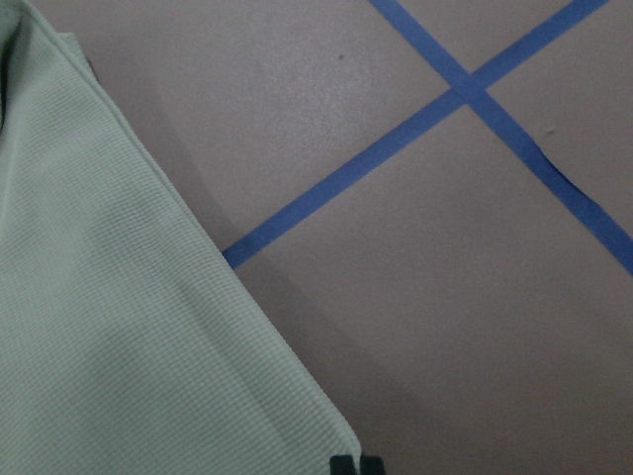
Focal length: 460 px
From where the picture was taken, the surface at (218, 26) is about 24 centimetres away.
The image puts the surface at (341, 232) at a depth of 20 centimetres.
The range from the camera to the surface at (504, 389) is 17 centimetres.
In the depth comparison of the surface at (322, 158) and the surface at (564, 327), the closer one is the surface at (564, 327).
